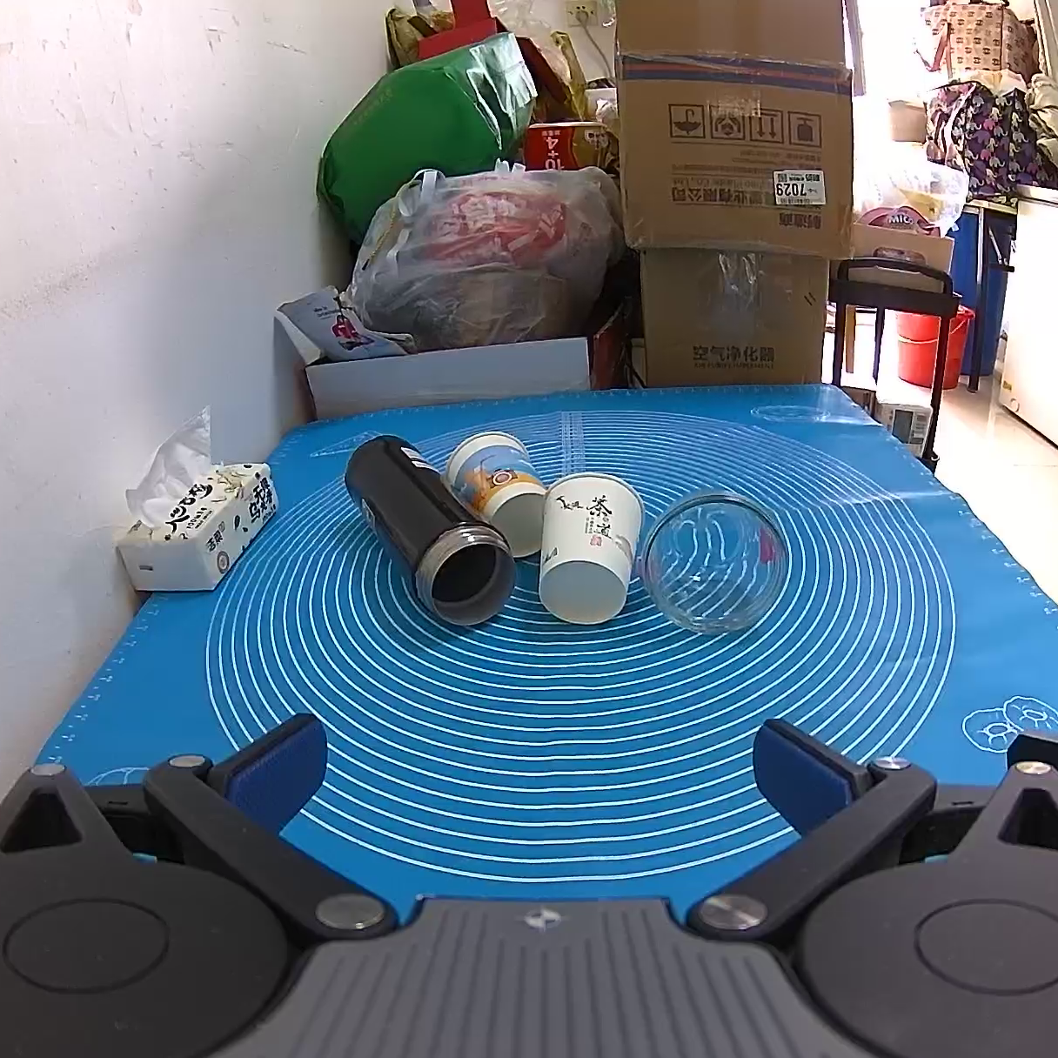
[INFO] the white paper cup at <589, 512> maximum length: 10 centimeters
[INFO] the white paper cup at <589, 512> width estimate: 5 centimeters
[INFO] the black flask observed depth: 40 centimeters
[INFO] measured distance the white paper cup at <589, 512> to the tissue pack at <227, 505>: 30 centimeters
[INFO] the white paper cup at <589, 512> camera depth: 39 centimeters
